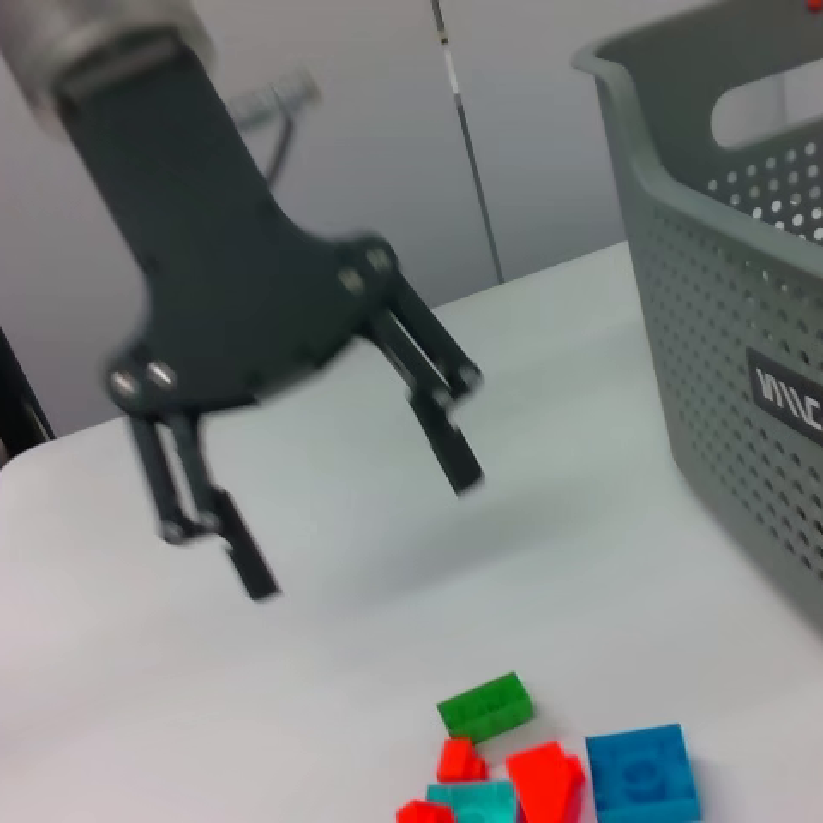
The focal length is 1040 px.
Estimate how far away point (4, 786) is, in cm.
40.9
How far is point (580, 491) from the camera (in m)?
0.483
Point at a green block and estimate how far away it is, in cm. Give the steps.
Pixel: (482, 703)
Edges: (447, 728), (528, 692)
Apparent span = √((528 − 447)² + (728 − 692)²) = 89 px
Actual span ≈ 3.1 cm
Depth = focal length × actual span ÷ apparent span = 1040 × 3.1 ÷ 89 = 36.2 cm
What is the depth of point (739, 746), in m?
0.336
